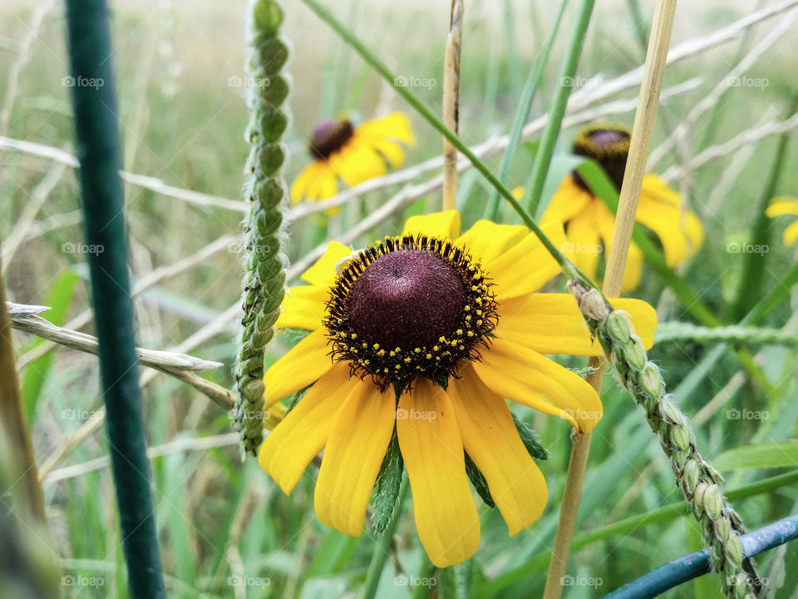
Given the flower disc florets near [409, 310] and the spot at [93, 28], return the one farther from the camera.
flower disc florets near [409, 310]
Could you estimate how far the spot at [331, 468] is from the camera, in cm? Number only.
8.6
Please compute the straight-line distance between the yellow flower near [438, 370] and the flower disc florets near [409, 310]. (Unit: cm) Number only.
0.8
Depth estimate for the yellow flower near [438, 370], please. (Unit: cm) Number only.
9.4
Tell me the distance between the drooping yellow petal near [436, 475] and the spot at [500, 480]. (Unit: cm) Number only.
0.7
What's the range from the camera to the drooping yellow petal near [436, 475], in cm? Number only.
8.5
